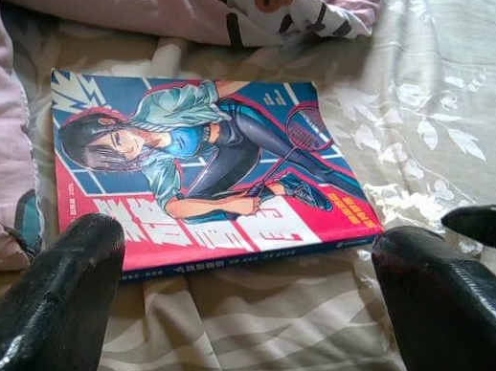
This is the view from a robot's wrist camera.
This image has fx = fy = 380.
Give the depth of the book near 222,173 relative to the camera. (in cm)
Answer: Estimated at 25.4 cm.
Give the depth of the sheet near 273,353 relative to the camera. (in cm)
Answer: Estimated at 22.6 cm.
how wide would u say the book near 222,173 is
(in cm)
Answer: 20.0 cm or so.
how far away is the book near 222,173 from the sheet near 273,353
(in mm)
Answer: Looks like 117 mm.
